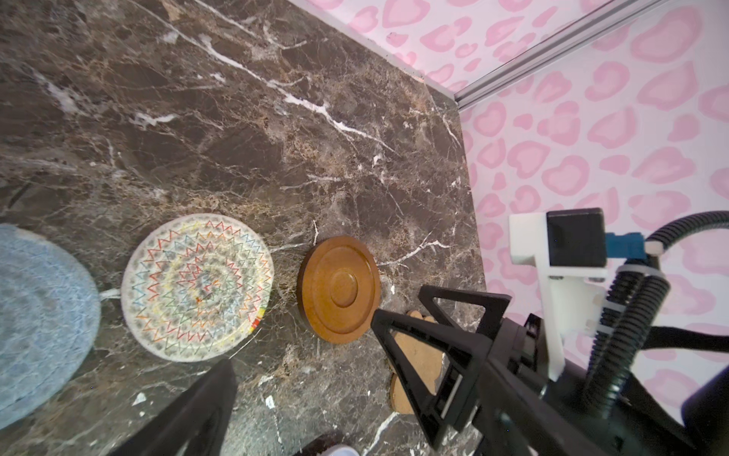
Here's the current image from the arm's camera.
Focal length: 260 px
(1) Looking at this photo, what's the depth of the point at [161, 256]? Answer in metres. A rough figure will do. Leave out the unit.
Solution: 0.19
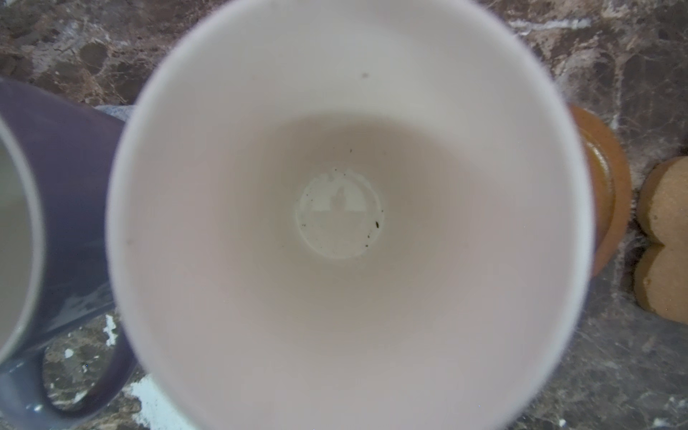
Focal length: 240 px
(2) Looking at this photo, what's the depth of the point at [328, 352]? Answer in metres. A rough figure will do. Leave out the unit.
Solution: 0.07
